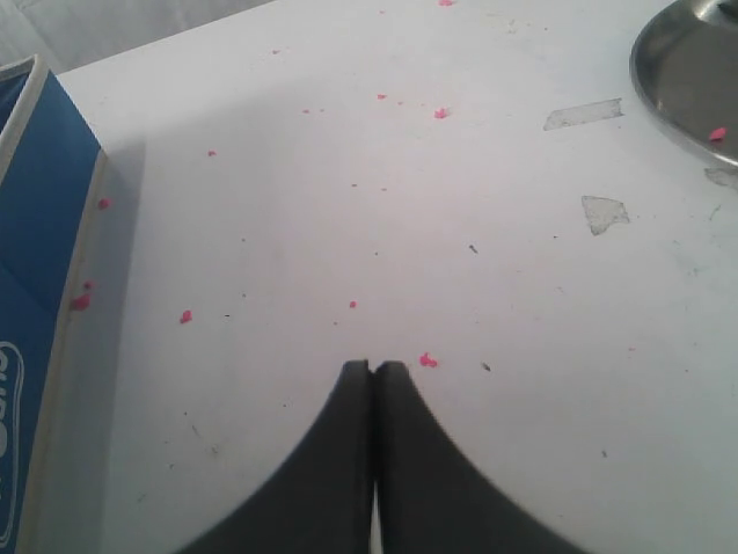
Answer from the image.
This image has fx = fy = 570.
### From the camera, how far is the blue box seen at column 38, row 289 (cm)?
33.3 centimeters

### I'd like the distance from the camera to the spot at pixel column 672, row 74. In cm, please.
37.9 centimeters

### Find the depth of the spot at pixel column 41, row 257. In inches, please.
13.5 inches

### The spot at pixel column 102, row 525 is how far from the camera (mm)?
260 millimeters

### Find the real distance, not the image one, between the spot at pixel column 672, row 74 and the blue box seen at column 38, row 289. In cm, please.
42.0 centimeters

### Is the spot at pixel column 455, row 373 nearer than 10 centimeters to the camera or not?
no

